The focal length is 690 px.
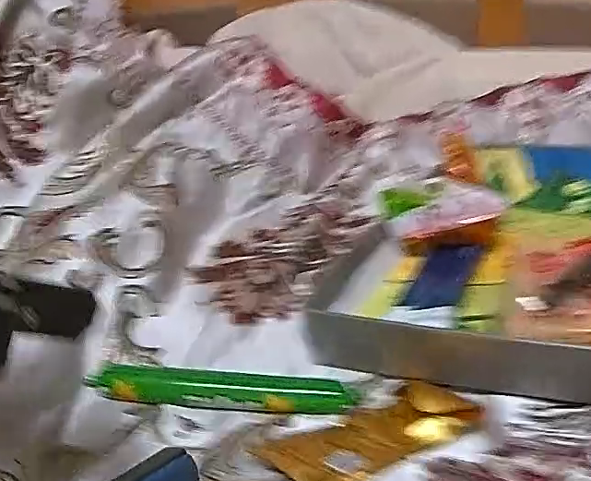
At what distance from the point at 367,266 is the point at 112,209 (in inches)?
7.15

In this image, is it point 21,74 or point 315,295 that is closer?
point 315,295

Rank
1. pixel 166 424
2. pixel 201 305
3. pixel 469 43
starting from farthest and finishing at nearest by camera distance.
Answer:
pixel 469 43
pixel 201 305
pixel 166 424

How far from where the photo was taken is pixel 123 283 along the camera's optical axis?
0.420 metres

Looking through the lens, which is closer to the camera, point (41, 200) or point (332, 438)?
point (332, 438)

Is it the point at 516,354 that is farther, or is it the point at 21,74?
the point at 21,74

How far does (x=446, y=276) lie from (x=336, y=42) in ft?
1.108

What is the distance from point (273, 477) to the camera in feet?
0.885

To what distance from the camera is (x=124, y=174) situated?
52.3cm

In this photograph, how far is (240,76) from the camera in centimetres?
60.5

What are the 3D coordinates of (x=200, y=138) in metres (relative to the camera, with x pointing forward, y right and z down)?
(0.590, -0.083, -0.087)

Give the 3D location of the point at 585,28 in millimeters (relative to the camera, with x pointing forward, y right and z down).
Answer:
(611, 275, -213)

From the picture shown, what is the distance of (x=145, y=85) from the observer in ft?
2.002

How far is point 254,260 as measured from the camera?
478mm

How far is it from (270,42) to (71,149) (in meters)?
0.220

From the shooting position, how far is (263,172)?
58.9 centimetres

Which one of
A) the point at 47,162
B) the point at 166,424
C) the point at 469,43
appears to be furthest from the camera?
the point at 469,43

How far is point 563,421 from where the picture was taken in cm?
27.7

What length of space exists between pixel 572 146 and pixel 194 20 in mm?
451

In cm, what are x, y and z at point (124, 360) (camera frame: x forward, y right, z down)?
(37.3, -9.6, 6.5)

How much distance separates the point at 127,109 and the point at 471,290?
0.326 m

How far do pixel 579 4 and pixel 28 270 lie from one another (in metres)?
0.539

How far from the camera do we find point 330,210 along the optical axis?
0.496 meters
